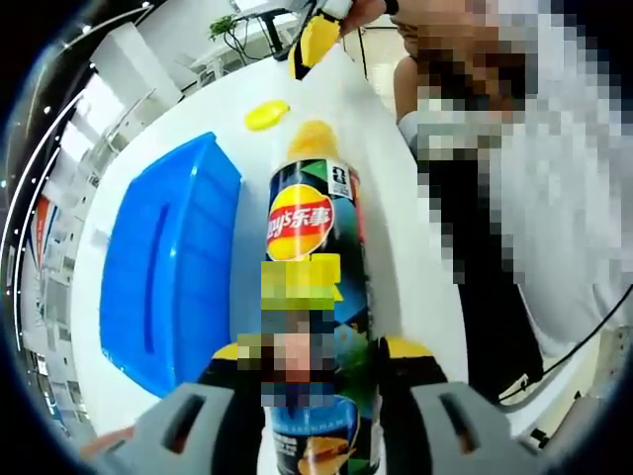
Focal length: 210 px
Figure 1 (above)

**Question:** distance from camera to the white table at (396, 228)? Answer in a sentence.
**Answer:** The distance between the lens and the white table at (396, 228) is 166 mm.

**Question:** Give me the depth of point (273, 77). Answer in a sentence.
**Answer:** By my estimate, point (273, 77) is 338 mm from the camera.

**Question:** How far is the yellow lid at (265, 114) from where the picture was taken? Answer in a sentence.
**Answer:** The yellow lid at (265, 114) appears at a camera distance of 261 mm.

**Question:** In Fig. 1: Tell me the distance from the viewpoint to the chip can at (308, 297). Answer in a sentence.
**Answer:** The chip can at (308, 297) sits 94 mm from the camera.

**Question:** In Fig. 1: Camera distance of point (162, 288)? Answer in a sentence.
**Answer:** The distance from the camera to point (162, 288) comes out to 193 mm.

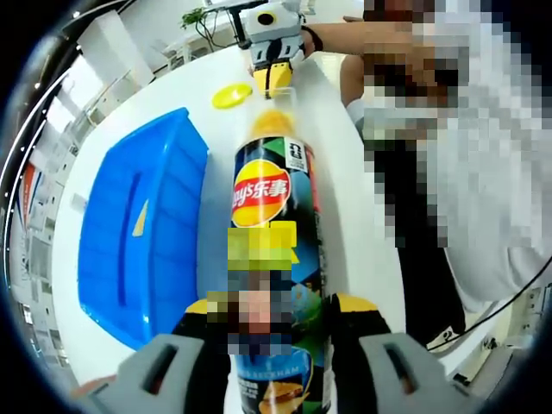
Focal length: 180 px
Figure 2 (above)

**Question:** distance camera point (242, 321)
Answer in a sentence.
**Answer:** Point (242, 321) sits 77 mm from the camera.

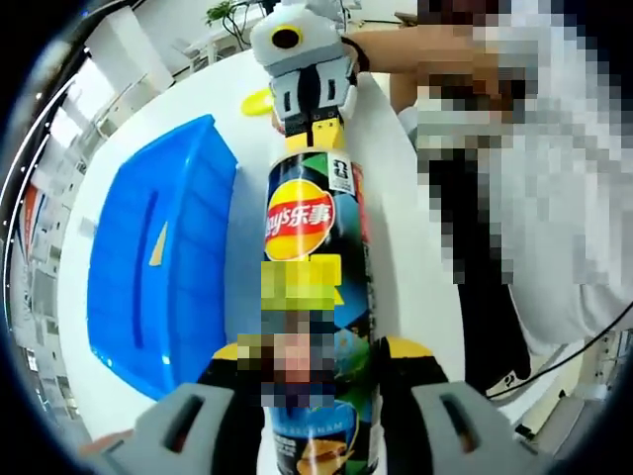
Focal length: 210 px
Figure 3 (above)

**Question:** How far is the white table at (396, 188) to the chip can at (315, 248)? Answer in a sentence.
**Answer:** The white table at (396, 188) and the chip can at (315, 248) sit about 118 mm from each other.

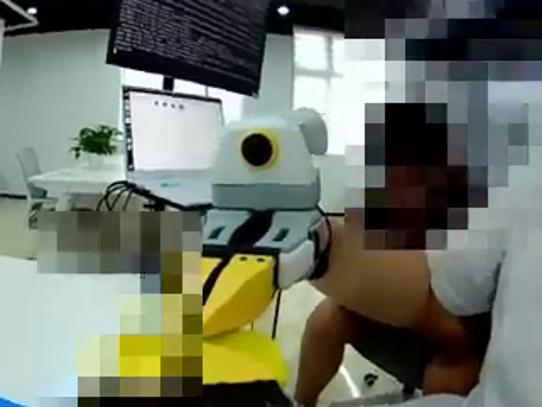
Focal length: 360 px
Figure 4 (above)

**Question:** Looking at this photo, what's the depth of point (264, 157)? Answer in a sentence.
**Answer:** Point (264, 157) has a depth from the camera of 251 mm.

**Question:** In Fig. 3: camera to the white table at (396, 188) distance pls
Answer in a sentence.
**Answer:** From where the picture was taken, the white table at (396, 188) is about 174 mm away.

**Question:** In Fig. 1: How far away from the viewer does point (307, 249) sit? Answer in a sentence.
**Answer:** From where the picture was taken, point (307, 249) is about 102 mm away.

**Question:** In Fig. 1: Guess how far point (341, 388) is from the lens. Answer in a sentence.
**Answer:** The scene depth at point (341, 388) is 77 mm.

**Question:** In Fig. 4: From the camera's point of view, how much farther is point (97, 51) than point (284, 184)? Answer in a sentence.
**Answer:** The depth gap between point (284, 184) and the farther point (97, 51) is 3868 mm.

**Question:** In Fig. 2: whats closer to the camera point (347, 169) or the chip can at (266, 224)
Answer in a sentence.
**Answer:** For point (347, 169) versus the chip can at (266, 224), closer to the camera is the chip can at (266, 224).

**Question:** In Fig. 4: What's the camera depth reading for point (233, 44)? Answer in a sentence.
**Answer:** Point (233, 44) sits 994 mm from the camera.

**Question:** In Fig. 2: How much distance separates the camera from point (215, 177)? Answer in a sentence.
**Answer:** Seen from the camera, point (215, 177) lies at a depth of 200 mm.

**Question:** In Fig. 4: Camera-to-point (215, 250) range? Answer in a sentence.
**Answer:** By my estimate, point (215, 250) is 204 mm from the camera.

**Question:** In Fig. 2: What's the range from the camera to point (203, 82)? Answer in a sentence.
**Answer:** The scene depth at point (203, 82) is 313 mm.

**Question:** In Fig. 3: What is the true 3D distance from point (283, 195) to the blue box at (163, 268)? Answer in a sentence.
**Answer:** The distance from point (283, 195) to the blue box at (163, 268) is 85 mm.

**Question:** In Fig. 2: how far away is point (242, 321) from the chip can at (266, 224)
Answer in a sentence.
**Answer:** The Euclidean distance from the chip can at (266, 224) to point (242, 321) measures 53 mm.

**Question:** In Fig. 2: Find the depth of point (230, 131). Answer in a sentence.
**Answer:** From the lens, point (230, 131) is about 225 mm away.

